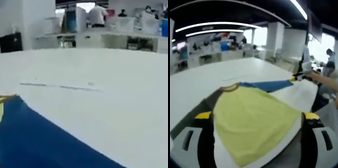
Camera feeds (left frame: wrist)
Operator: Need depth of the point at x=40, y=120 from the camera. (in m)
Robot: 0.320 meters.
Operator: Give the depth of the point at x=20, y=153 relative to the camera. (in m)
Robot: 0.235 meters.
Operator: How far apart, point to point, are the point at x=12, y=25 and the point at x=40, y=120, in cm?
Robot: 297.4 centimeters.
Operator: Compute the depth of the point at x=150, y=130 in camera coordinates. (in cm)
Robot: 26.3 centimeters.
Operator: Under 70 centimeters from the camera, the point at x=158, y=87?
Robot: Yes.
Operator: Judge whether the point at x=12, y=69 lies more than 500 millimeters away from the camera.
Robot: Yes.
